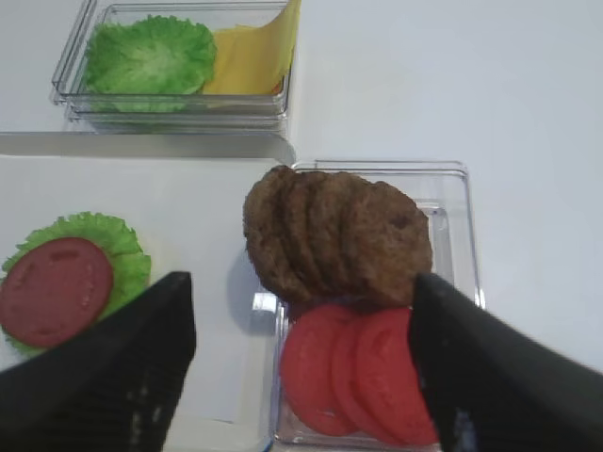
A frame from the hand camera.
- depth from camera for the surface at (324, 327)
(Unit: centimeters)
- 31.1 centimetres
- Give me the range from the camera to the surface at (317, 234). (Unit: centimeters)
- 30.4 centimetres
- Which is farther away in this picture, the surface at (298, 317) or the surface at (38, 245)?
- the surface at (38, 245)
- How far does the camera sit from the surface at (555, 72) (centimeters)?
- 43.5 centimetres
